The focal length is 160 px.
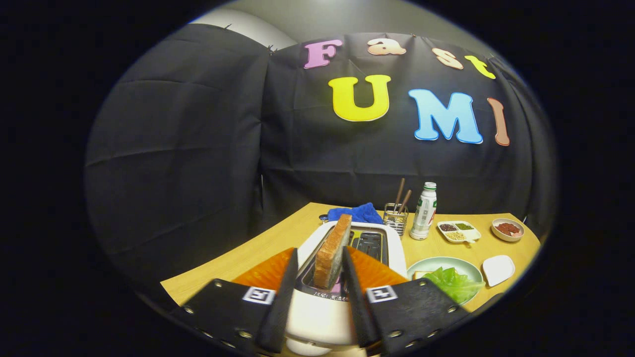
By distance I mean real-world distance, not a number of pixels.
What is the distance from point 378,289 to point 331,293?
5.9 cm

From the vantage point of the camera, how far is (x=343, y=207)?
31.22 inches

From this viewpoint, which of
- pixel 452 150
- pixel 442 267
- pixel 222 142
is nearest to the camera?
pixel 442 267

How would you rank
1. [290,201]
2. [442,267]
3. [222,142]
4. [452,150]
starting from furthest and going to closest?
[290,201], [222,142], [452,150], [442,267]

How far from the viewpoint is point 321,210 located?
0.73 m

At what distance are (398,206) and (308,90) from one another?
0.81 m

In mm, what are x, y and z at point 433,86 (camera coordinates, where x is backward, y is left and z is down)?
(-493, -540, -552)

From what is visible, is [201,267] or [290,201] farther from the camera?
[290,201]

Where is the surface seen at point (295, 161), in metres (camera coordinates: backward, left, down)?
(-0.876, 0.147, -0.146)

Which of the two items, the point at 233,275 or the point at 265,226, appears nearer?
the point at 233,275

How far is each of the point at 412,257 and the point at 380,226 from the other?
249mm

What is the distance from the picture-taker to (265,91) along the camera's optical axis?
87.1 centimetres

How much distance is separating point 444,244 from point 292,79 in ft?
3.92

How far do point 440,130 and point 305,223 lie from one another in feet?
2.44

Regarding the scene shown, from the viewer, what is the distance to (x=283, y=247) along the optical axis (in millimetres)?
422

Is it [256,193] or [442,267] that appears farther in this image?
[256,193]

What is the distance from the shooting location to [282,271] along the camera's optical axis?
0.09 meters

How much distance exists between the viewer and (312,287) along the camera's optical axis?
0.366ft

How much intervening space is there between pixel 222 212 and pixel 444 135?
1.20 metres

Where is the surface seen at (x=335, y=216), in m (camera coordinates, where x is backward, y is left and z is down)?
(-0.523, -0.041, 0.120)

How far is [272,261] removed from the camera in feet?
0.35

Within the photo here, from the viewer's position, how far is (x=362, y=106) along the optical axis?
675 mm

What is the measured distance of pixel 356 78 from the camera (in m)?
0.65
